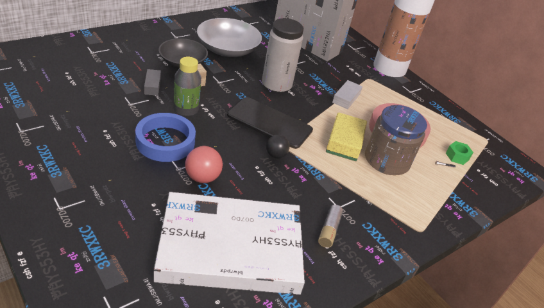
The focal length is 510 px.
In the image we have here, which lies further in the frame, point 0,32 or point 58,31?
point 58,31

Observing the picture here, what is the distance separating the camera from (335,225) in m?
0.746

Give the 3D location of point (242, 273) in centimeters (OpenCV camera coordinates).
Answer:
(-3.8, 15.1, 64.7)

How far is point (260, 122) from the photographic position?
2.989ft

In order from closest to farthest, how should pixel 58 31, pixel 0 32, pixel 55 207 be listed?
pixel 55 207
pixel 0 32
pixel 58 31

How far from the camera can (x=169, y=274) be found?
2.094 ft

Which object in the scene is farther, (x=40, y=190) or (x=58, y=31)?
(x=58, y=31)

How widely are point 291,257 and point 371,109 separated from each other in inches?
17.33

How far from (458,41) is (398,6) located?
0.323m

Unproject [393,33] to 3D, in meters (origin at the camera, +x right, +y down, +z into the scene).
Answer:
(0.255, -0.254, 1.068)

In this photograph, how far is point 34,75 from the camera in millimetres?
925

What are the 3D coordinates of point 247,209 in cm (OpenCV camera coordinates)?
(-3.5, 8.0, 72.9)

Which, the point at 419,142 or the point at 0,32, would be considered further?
the point at 0,32

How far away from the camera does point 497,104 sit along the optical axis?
124.3cm

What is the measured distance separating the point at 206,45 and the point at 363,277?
58.0cm

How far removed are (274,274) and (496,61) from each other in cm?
85.9

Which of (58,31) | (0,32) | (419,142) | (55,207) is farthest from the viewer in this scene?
(58,31)

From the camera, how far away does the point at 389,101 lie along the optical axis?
104.5cm

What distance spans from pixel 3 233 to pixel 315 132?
1.725 feet

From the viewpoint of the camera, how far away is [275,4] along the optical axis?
1.303 metres

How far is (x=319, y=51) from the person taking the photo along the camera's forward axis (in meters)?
1.129

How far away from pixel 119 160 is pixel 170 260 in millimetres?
230

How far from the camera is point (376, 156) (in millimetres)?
859
